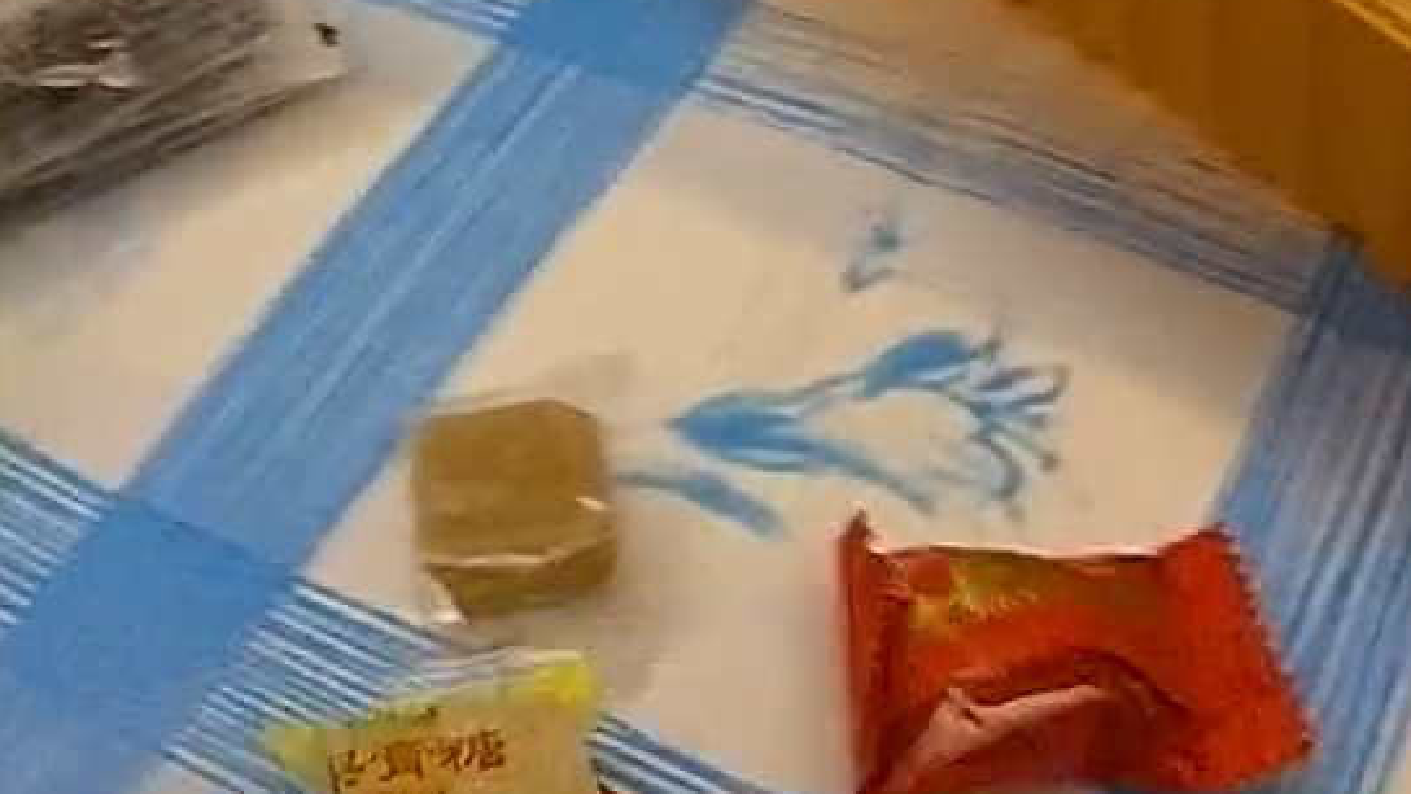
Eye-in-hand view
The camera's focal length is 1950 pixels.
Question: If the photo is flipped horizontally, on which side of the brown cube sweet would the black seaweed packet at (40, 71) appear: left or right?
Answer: Right.

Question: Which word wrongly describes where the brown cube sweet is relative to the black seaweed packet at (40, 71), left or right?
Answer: Left.

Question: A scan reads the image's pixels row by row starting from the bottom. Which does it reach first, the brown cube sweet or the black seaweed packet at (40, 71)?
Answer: The brown cube sweet.

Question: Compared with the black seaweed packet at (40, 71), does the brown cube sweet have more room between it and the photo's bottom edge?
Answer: No.

